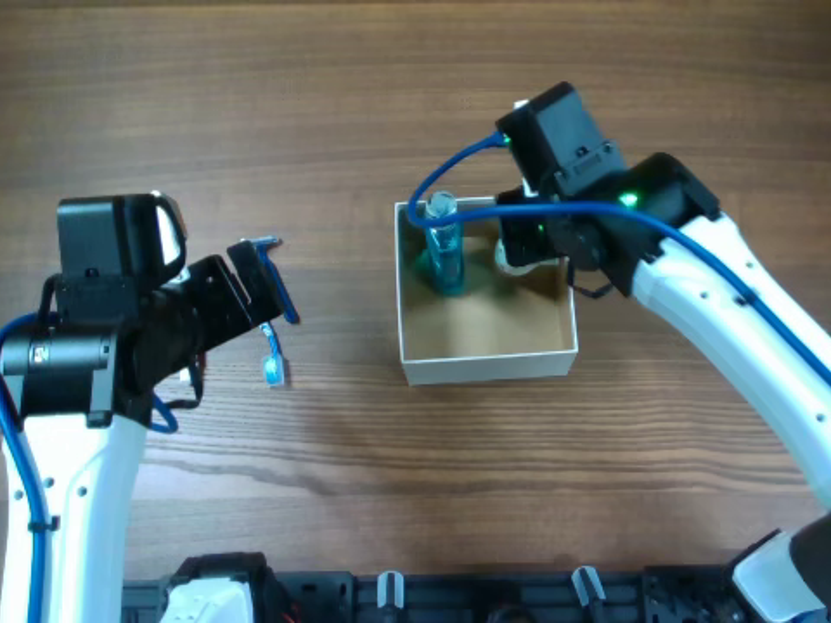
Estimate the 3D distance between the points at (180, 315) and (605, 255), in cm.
30.2
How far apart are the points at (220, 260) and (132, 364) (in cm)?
17.9
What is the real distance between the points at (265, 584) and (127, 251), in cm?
33.9
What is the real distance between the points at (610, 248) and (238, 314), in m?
0.298
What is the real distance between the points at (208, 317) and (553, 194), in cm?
28.3
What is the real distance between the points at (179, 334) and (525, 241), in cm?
28.5
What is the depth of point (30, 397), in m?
0.435
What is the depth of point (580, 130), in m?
0.539
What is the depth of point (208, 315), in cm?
61.0
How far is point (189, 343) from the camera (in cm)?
57.7
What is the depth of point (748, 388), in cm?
46.6
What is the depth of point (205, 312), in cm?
60.6
